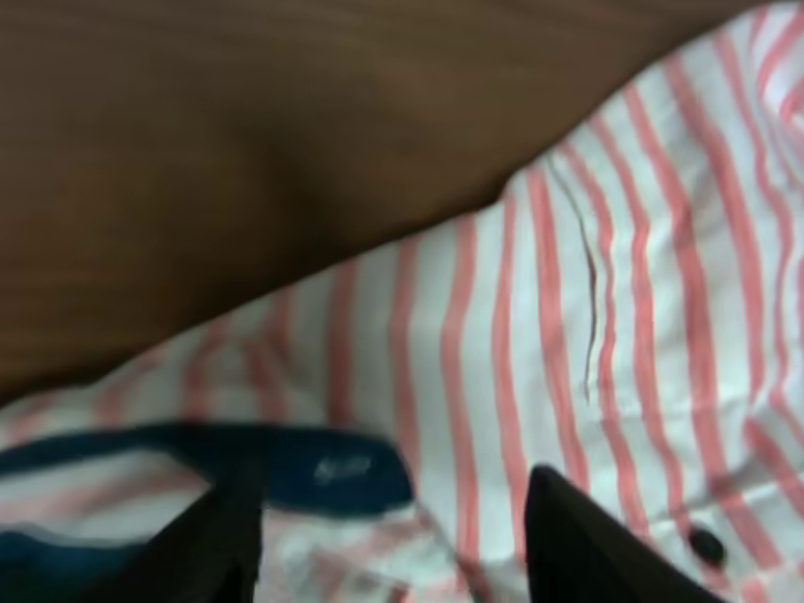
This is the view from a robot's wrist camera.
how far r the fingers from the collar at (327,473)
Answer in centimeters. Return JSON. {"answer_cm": 8.1}
